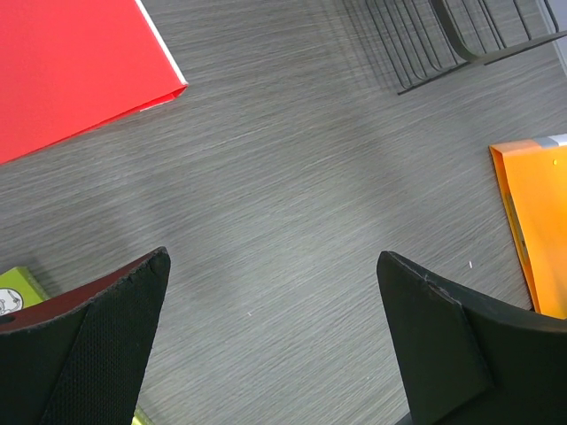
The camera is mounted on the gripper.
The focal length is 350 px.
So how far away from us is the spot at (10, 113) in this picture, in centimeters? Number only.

26.4

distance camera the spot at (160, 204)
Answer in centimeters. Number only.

29.9

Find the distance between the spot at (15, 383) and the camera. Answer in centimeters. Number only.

6.2

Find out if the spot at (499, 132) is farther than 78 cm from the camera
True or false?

False.

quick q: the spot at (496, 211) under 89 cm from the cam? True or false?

True.

